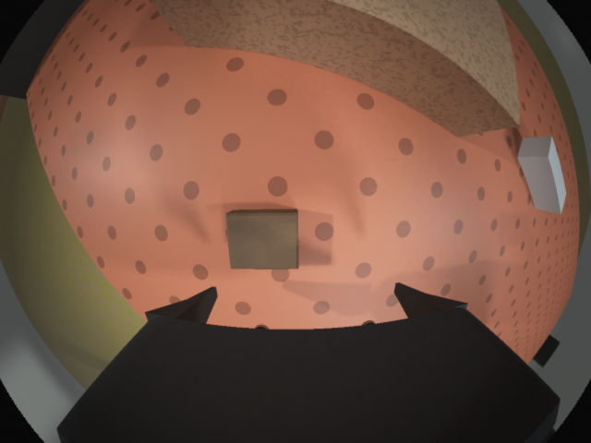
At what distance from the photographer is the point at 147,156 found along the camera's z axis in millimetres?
124

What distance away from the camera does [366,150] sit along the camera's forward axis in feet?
0.422

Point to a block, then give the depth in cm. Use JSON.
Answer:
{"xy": [263, 239], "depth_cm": 11.9}

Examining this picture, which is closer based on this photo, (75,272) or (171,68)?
(171,68)

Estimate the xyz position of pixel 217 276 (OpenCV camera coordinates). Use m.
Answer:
(-0.058, 0.041, 0.143)

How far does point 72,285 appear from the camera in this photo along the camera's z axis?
0.881 metres

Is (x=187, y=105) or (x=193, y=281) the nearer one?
(x=187, y=105)

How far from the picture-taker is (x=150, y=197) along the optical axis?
13.0 cm

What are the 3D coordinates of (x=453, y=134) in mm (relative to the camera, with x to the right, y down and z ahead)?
(130, -71, 125)

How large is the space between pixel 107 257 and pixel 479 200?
1.151 ft

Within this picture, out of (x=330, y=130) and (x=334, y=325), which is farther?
(x=334, y=325)

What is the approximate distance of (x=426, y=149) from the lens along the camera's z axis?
0.129m

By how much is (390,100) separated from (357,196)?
76 mm

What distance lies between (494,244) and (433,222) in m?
0.103

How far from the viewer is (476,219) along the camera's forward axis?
0.462 feet

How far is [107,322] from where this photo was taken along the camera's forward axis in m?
0.936

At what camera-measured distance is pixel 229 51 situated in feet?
0.364

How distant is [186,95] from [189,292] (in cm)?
15.0
